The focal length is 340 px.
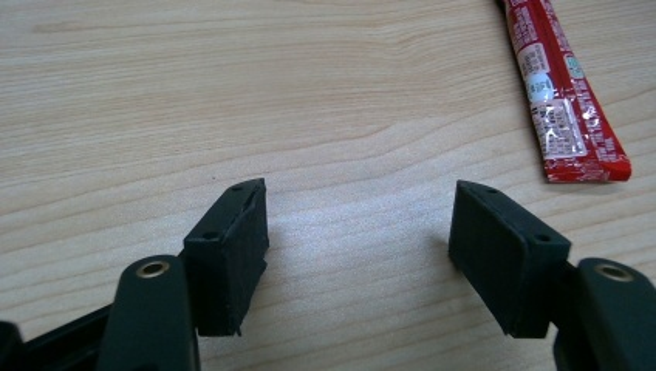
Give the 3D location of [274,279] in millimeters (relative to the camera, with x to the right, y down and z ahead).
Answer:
(-17, 29, 105)

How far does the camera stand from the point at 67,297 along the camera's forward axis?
0.10m

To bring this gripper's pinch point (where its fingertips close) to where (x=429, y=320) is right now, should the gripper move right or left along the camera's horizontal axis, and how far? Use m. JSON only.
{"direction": "right", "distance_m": 0.020}

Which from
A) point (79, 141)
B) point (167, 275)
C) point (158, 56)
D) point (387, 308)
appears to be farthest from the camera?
point (158, 56)

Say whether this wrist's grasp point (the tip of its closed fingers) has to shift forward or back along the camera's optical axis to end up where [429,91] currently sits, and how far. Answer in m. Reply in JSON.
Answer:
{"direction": "forward", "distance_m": 0.031}

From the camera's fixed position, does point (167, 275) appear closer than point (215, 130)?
Yes

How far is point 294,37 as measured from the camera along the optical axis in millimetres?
160

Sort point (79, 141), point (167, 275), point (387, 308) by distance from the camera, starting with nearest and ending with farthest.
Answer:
point (167, 275) → point (387, 308) → point (79, 141)

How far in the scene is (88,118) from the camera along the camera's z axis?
0.444ft

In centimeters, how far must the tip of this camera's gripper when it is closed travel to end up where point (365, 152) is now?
2.6

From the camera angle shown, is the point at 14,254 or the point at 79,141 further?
the point at 79,141

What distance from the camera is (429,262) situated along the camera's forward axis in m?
0.11

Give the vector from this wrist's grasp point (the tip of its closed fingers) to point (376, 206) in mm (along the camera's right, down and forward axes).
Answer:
(7, 0, 4)

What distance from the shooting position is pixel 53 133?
13.1 centimetres

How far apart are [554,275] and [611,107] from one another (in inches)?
4.64

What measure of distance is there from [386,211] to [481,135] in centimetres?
5.3

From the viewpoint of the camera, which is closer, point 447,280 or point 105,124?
point 447,280

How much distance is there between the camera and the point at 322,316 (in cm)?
10.0

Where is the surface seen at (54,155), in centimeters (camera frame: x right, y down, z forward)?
(-10.4, -1.2, 12.6)

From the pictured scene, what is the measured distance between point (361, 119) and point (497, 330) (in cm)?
8.7

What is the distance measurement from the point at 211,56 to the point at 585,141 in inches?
6.16

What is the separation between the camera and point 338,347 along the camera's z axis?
9.6 centimetres

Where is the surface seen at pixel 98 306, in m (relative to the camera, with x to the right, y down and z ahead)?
(-0.069, 0.036, 0.100)

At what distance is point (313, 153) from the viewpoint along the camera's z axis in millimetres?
128

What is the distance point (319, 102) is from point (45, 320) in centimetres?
11.6

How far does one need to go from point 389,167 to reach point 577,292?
0.239 feet

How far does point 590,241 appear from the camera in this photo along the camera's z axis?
0.11 meters
